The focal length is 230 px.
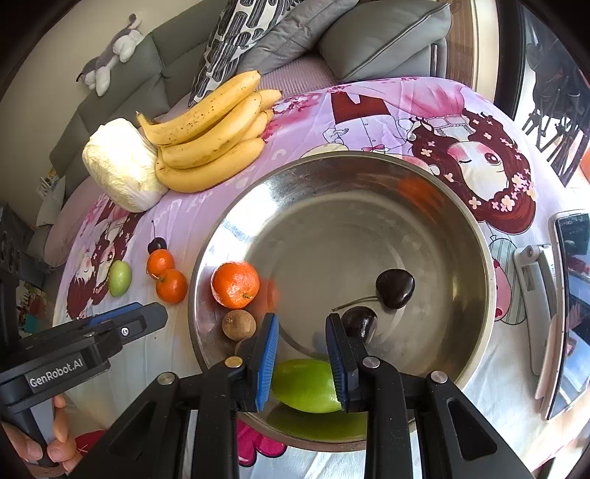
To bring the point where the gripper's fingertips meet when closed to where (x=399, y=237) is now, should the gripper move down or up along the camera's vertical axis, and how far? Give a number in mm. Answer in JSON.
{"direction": "up", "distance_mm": 55}

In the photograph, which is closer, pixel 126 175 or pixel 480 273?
pixel 480 273

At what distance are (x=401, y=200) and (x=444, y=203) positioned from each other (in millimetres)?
41

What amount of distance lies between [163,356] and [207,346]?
8.4 cm

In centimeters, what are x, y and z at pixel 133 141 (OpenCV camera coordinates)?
(-23.0, -16.4, 21.8)

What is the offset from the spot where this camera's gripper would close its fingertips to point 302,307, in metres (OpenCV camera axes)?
(0.001, 0.001, 0.047)

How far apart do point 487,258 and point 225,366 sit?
0.535 ft

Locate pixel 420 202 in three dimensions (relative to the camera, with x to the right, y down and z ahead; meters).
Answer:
(0.100, -0.048, 0.164)

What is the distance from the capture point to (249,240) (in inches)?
8.32

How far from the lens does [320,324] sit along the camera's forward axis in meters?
0.167

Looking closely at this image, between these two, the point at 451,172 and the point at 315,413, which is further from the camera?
the point at 451,172

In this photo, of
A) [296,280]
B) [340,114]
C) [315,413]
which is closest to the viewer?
[315,413]

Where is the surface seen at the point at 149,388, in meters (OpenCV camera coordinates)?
(-0.052, 0.045, 0.057)

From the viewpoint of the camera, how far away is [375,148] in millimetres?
217

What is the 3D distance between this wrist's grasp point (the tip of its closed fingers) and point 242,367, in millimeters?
58

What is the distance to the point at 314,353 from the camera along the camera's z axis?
0.158 meters

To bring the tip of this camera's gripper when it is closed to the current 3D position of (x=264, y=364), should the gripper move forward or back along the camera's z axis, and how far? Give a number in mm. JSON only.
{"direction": "back", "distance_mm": 48}

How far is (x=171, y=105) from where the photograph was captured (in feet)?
2.589

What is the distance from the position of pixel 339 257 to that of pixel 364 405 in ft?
0.428

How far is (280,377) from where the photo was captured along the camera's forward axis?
5.21 inches

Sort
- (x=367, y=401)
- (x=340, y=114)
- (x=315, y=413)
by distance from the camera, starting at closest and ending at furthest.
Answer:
(x=367, y=401) < (x=315, y=413) < (x=340, y=114)

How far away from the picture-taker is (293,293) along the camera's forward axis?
0.602ft

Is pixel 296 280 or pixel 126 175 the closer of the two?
pixel 296 280

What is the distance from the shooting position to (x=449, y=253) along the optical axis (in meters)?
0.145

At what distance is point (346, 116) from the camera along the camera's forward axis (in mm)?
264

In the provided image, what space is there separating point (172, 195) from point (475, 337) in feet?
1.280

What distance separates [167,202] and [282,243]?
216 millimetres
